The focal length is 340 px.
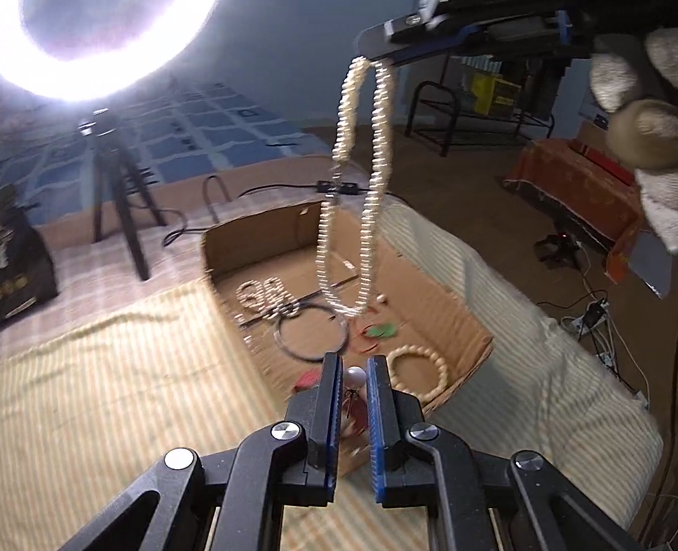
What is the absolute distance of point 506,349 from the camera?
0.351 metres

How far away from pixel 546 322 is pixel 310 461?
429 mm

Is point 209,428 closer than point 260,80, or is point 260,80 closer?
point 209,428

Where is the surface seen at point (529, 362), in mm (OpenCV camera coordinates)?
(214, 98, 337)

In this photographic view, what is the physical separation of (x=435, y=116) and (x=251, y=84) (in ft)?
4.435

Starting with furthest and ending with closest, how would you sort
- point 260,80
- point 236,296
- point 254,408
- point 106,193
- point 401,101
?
point 401,101
point 260,80
point 106,193
point 236,296
point 254,408

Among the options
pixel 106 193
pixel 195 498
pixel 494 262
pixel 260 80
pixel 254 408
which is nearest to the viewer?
pixel 195 498

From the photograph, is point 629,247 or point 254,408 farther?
point 629,247

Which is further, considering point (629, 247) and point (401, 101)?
point (401, 101)

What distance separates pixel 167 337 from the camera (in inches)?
11.97

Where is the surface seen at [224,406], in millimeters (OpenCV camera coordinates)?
(-97, 109, 262)

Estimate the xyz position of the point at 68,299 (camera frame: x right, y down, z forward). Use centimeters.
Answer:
(-32.5, 2.7, 31.6)

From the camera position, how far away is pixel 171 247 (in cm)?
41.0

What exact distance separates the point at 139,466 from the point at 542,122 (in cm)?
332.7

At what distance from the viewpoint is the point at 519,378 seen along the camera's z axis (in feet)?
1.047

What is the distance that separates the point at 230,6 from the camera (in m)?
1.164

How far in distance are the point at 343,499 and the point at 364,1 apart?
2114 millimetres

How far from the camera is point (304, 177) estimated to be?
23.56 inches

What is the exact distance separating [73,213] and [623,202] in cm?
183.6

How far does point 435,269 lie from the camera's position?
17.22 inches

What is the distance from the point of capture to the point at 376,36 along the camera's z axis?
5.57 inches

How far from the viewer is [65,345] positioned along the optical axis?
0.268m

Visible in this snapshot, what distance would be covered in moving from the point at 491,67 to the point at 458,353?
7.073 ft
